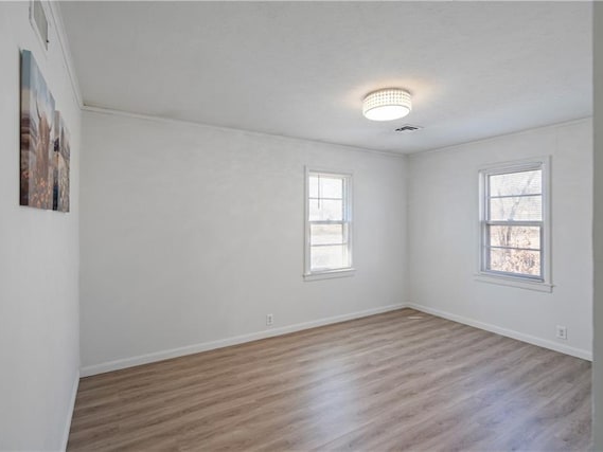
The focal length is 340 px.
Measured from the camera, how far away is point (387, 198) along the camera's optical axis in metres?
5.54

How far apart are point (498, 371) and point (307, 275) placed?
2382 mm

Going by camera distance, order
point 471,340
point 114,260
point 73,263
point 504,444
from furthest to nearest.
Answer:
point 471,340 > point 114,260 > point 73,263 > point 504,444

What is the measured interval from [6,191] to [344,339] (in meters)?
3.83

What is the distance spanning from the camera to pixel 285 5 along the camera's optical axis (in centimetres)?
175

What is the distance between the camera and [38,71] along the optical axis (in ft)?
4.55

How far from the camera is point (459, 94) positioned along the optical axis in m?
2.96

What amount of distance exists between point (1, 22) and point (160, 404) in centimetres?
271

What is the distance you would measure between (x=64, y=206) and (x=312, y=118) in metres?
2.43

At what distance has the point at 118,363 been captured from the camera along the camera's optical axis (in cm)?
340

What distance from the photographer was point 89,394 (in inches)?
115

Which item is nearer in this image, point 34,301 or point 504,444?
point 34,301

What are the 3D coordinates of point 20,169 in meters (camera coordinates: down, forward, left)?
(-0.20, 1.19, 0.98)

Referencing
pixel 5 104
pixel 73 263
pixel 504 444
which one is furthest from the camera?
pixel 73 263

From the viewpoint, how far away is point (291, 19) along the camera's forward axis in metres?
1.87

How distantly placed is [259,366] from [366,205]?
291 cm

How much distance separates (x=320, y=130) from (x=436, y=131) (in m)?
1.41

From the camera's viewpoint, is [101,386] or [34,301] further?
[101,386]

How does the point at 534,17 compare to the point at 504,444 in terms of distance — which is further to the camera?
the point at 504,444

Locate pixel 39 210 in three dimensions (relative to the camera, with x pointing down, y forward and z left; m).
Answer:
(-0.07, 1.53, 1.17)

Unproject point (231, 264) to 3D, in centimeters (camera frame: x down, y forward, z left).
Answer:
(45, 407, 83)

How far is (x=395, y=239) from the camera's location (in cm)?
565

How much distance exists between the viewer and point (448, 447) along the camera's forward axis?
2249 millimetres
